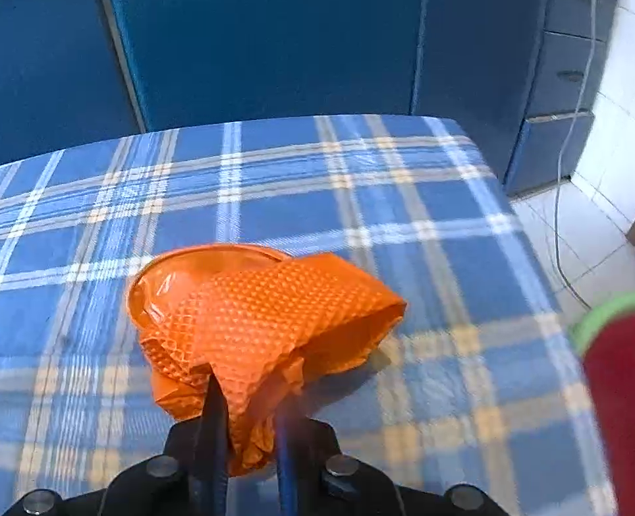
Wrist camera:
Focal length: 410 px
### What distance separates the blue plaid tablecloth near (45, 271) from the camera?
Approx. 19 cm

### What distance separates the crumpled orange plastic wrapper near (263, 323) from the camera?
Approx. 11 cm

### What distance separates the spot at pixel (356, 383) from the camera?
Approx. 15 cm

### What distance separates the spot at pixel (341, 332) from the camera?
Approx. 12 cm

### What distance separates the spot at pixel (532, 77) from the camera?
Approx. 78 cm

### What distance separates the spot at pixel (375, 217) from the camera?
Approx. 22 cm

